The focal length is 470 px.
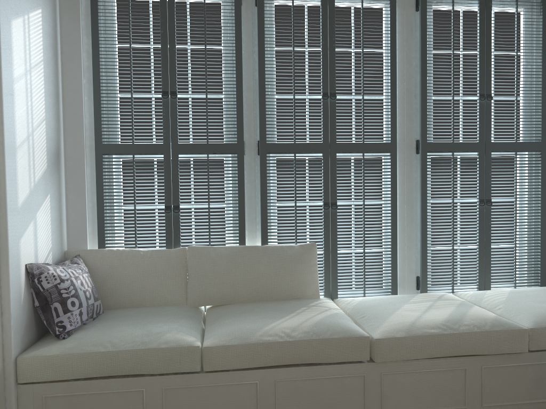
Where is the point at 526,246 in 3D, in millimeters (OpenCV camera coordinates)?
(1658, 274, 3099)

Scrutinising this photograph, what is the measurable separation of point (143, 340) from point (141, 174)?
40.8 inches

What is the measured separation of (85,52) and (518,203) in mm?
2851

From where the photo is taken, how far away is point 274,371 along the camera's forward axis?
215 cm

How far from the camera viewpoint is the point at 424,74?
2.96 m

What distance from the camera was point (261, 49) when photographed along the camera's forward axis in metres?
2.83

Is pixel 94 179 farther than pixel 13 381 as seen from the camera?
Yes

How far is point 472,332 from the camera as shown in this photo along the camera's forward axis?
88.2 inches

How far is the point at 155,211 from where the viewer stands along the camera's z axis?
280 cm

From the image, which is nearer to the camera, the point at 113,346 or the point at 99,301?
the point at 113,346

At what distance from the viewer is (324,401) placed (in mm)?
2190

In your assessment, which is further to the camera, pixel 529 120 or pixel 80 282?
pixel 529 120

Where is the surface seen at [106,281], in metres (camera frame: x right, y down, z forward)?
(-0.93, 0.43, 2.64)

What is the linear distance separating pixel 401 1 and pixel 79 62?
2.00 meters

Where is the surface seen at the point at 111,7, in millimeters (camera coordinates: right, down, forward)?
(-952, -1162, 2780)

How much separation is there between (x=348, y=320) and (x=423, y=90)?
152 centimetres

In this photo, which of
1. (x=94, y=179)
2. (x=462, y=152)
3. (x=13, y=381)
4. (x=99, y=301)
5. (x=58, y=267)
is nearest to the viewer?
(x=13, y=381)

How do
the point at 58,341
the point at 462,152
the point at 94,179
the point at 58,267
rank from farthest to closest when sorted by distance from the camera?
the point at 462,152
the point at 94,179
the point at 58,267
the point at 58,341

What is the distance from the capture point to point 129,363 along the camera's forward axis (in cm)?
206

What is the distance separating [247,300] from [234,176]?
2.48 feet

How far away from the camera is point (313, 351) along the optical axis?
7.10ft

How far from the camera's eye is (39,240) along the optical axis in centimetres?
232

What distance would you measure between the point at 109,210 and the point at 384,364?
1.73 metres
